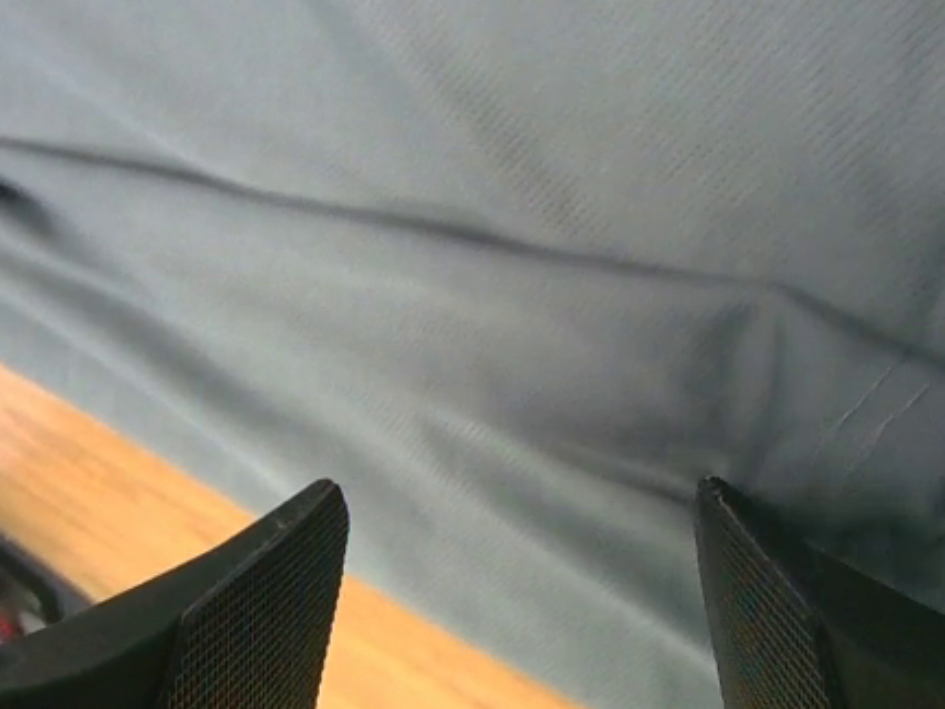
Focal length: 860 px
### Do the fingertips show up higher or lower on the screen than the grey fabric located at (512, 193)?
Lower.

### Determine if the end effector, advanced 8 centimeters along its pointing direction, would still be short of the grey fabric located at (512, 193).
No.

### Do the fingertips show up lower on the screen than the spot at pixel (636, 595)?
No.

